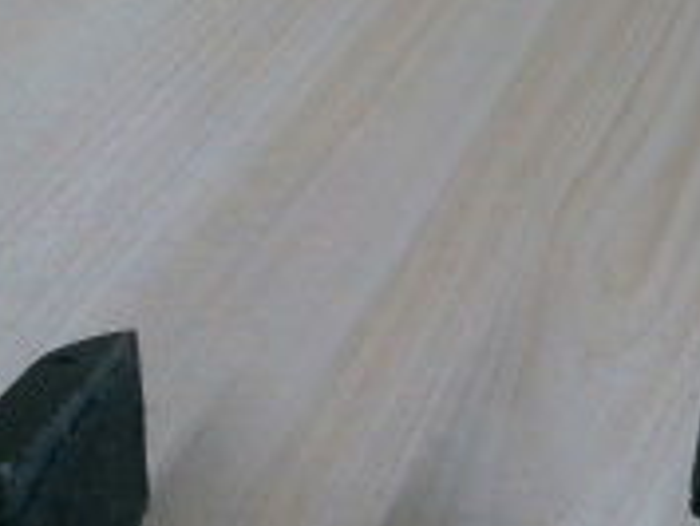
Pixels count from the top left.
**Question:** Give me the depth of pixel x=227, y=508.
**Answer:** 4.6in.

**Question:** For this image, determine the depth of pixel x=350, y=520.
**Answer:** 4.8in.

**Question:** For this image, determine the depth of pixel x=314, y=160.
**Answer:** 5.9in.

